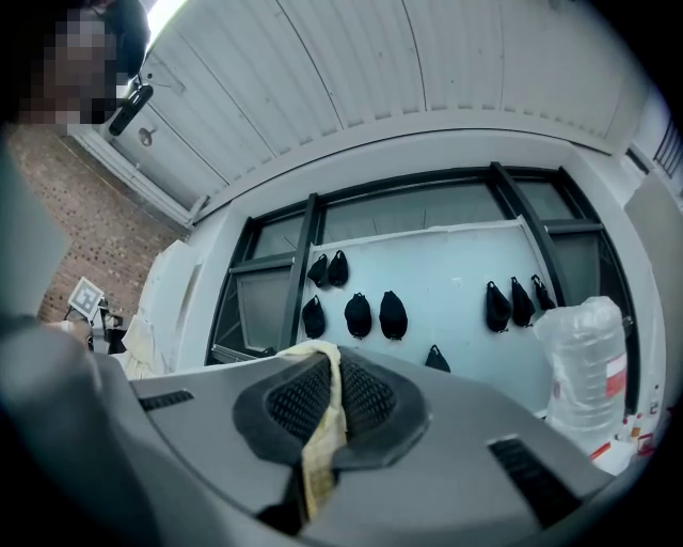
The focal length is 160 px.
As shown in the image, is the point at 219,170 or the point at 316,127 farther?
the point at 219,170

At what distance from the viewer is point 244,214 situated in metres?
1.767

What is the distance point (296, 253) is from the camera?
120.6 centimetres

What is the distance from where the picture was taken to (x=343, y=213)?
150.8 centimetres

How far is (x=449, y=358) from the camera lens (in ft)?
2.185

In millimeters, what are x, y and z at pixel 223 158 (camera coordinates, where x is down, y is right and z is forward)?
(-1199, -1262, 1360)

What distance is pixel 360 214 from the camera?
1.416m

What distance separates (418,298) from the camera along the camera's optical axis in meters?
0.860

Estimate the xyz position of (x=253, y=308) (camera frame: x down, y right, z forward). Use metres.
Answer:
(0.402, -0.824, 1.447)

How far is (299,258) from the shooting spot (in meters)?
1.176

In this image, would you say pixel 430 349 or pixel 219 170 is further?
pixel 219 170

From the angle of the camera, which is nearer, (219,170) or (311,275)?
(311,275)

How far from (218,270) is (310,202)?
3.731 ft

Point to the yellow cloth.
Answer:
(318,433)

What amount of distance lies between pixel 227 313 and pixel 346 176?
1.710 meters

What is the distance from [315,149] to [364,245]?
39.07 inches

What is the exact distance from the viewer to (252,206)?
5.515 ft

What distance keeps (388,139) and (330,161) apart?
1.671ft
